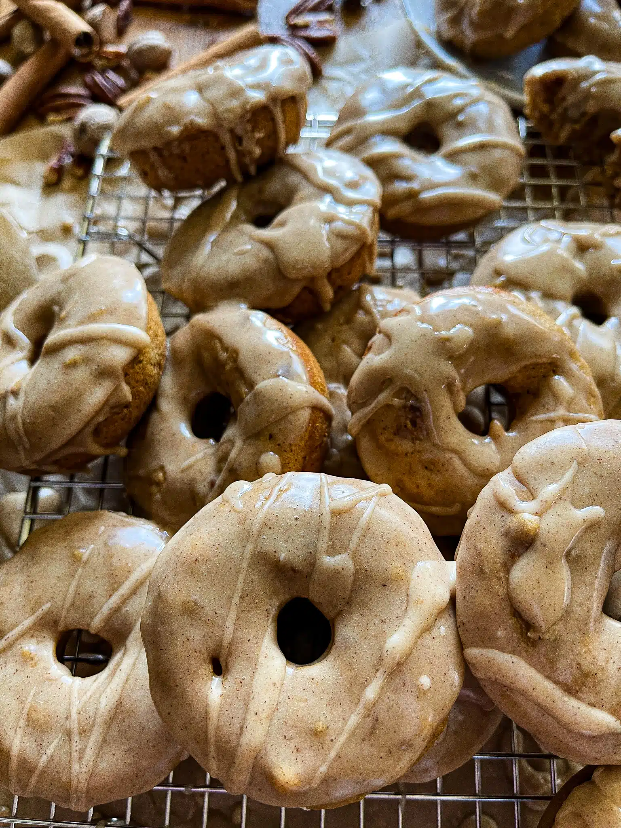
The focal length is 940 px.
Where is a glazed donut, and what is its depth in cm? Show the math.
Pixel: (318, 691)
Edge pixels: (288, 474), (318, 805)
Apparent size = sqrt((318 - 288)^2 + (805 - 474)^2) = 332 px
Real size ≈ 8.2 cm
Depth = focal length * real size / apparent size = 940 * 8.2 / 332 = 23.2 cm
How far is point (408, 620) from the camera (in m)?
0.229
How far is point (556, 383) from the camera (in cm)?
27.6
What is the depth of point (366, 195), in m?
0.314
